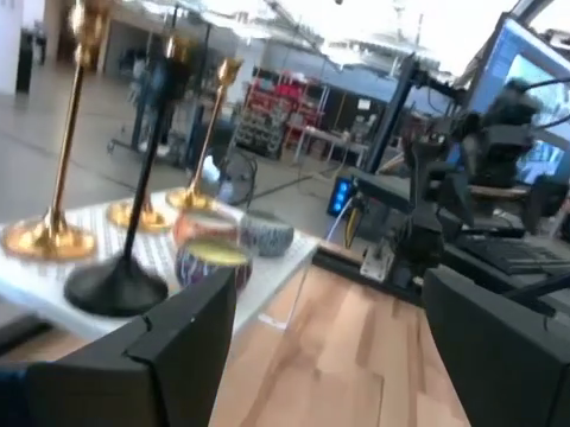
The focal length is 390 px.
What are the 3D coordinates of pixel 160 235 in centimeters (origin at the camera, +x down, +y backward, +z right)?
(2.1, -37.0, -11.8)

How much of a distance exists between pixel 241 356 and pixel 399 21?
11.323ft

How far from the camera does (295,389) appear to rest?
390 mm

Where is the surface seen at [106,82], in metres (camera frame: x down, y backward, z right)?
(-1.231, -3.646, -1.676)

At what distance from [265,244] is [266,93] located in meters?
3.362

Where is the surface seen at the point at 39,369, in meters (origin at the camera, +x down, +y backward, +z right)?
(0.015, -0.037, -0.023)

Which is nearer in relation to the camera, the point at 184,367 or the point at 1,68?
the point at 184,367

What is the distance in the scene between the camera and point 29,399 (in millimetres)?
36

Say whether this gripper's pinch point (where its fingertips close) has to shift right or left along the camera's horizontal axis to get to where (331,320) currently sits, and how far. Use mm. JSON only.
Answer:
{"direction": "right", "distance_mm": 51}

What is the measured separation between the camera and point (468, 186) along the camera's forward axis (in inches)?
20.55

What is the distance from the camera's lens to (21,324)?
37.2 cm

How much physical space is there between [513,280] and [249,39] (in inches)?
129.05

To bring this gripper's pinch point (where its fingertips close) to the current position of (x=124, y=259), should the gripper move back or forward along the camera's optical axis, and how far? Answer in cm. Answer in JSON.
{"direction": "forward", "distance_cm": 15.0}

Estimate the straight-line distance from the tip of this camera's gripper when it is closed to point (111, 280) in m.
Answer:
0.191

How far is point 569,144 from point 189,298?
1.219 meters

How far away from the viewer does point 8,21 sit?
2892 mm

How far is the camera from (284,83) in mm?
3502

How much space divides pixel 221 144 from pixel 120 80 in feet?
4.753

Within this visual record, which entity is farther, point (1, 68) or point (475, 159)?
point (1, 68)

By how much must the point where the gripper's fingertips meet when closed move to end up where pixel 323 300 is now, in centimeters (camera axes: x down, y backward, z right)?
(10.9, -45.8, 4.4)

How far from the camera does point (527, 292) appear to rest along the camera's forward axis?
2.236ft

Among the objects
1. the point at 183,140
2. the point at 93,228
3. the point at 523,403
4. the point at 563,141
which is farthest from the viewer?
the point at 183,140

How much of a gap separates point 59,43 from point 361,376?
172.70 inches

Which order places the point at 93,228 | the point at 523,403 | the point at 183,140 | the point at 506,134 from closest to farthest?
the point at 523,403 → the point at 93,228 → the point at 506,134 → the point at 183,140

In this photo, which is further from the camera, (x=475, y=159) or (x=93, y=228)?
(x=475, y=159)

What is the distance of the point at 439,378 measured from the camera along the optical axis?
0.473 m

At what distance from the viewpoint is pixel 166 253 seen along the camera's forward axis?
34.0cm
